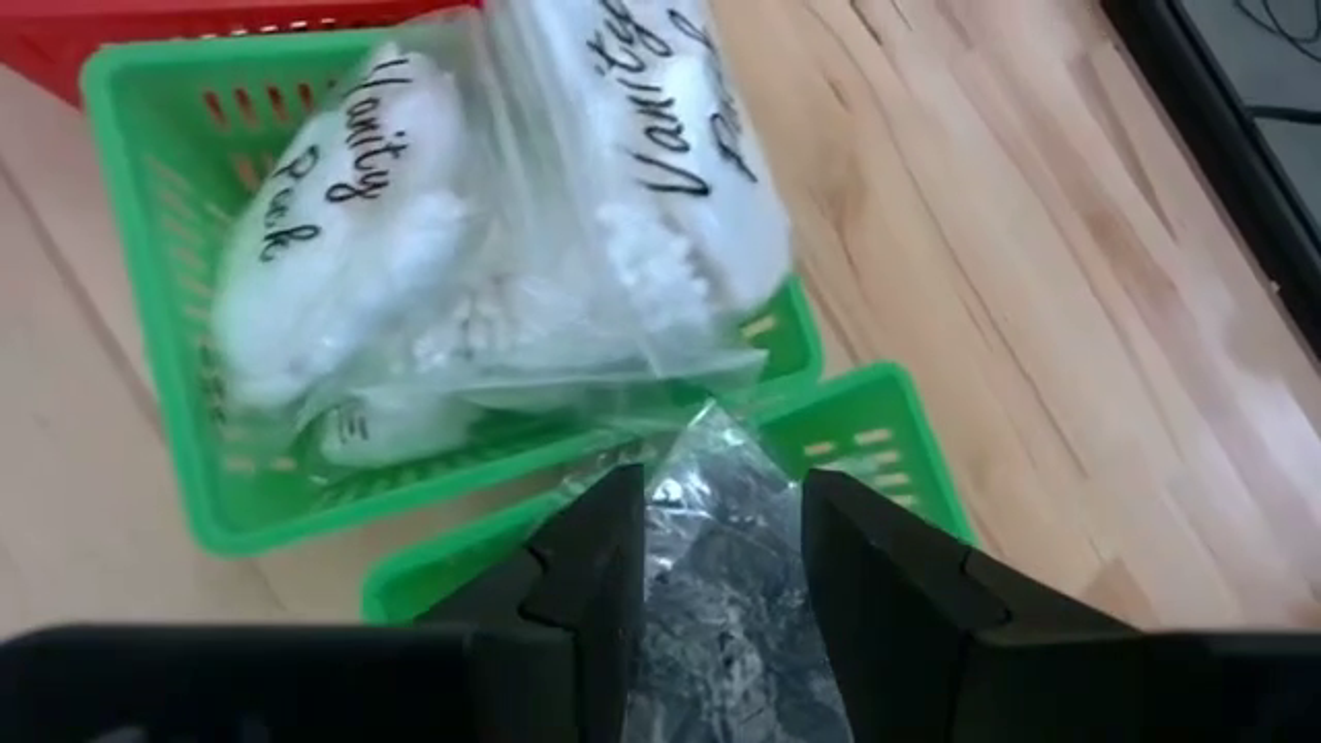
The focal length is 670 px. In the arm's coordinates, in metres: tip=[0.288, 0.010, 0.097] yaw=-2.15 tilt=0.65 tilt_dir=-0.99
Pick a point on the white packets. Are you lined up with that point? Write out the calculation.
White packets: at (496, 186)
Spot straight below the gripper: (589, 508)
Error right in the image ~ -0.039 m
Error up in the image ~ 0.059 m
Image right, in the arm's axes = (cos(yaw), sin(yaw)) = (cos(-2.15), sin(-2.15)) = (-0.547, -0.837)
Image up, in the arm's axes = (-sin(yaw), cos(yaw)) = (0.837, -0.547)
Move = error right * image right + error up * image up = -0.039 * (-0.547, -0.837) + 0.059 * (0.837, -0.547) = (0.071, 0.000) m
Target = tip + move = (0.288, 0.010) + (0.071, 0.000) = (0.359, 0.010) m
Length of the move = sqrt(0.071**2 + 0.000**2) = 0.071 m
Lined up (within 0.02 m)? 0.071 >= 0.02, so no
